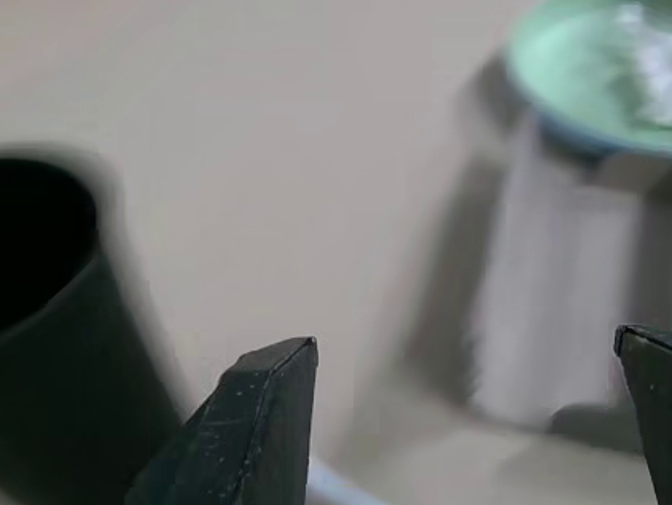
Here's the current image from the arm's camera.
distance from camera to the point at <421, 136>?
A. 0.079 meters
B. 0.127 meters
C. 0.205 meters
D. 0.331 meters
D.
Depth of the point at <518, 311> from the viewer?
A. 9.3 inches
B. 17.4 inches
A.
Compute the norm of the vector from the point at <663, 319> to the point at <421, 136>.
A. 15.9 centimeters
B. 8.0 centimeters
A.
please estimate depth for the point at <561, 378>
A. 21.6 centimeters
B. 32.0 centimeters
A.
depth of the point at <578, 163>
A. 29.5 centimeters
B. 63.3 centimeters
A.
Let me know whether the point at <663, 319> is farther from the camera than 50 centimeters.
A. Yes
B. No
B.
